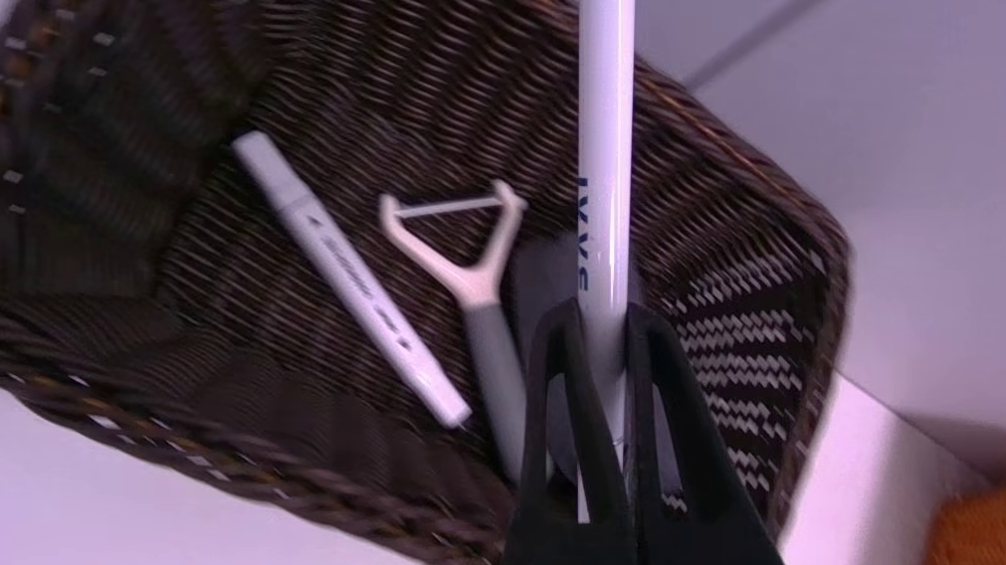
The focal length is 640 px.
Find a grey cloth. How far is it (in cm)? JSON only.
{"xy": [540, 268], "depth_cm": 32.0}
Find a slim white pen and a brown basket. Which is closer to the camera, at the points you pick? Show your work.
Slim white pen: pixel (301, 213), depth ≈ 27.2 cm
Brown basket: pixel (120, 284), depth ≈ 23.6 cm
Compare the depths: 23.6 < 27.2
Closer to the camera: brown basket
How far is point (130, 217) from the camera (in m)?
0.24
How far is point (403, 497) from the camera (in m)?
0.20
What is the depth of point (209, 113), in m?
0.26
